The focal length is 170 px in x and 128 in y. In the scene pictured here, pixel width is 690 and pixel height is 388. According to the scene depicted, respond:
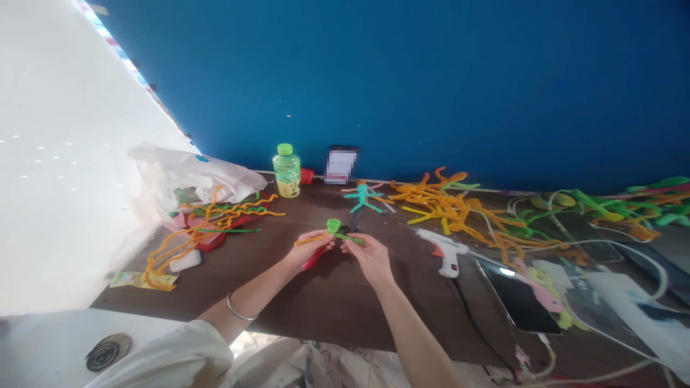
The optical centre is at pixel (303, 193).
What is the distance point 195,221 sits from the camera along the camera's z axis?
17.87 inches

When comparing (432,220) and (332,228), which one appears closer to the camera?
(332,228)

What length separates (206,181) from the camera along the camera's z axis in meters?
0.421

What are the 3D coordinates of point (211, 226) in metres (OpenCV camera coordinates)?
(-0.227, 0.109, 0.423)

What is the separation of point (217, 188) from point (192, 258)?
217mm

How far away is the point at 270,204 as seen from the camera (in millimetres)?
488

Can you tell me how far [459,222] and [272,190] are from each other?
0.499 metres

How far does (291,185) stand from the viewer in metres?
0.436

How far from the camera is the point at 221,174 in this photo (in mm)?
432

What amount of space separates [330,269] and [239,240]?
229mm

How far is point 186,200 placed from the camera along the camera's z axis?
1.452 ft

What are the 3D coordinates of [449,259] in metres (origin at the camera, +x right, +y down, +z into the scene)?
(0.315, 0.189, 0.371)

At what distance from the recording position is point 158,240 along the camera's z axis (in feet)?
1.349

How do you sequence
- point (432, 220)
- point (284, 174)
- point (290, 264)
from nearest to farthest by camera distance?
point (290, 264) < point (284, 174) < point (432, 220)

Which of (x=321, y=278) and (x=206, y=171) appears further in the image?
(x=206, y=171)

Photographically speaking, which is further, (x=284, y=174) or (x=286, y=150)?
(x=284, y=174)

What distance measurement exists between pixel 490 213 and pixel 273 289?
59.0 centimetres

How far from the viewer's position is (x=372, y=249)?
0.337m

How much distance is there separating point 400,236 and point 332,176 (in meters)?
0.279

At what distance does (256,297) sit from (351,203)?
0.355m

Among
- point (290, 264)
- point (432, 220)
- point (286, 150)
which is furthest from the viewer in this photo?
point (432, 220)

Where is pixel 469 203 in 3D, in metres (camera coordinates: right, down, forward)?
(0.477, 0.036, 0.494)

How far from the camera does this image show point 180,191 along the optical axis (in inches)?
17.43
